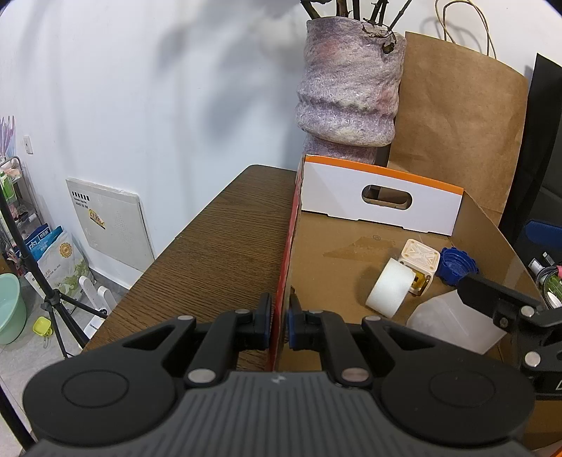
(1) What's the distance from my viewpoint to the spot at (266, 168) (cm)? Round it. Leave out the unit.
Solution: 43
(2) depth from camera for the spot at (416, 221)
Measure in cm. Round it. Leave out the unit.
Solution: 31
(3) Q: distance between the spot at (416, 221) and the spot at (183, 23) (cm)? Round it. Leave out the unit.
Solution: 52
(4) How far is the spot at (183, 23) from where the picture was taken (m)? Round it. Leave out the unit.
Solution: 0.35
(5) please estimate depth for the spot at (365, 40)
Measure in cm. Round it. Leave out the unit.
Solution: 21
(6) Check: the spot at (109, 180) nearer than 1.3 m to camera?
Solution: yes
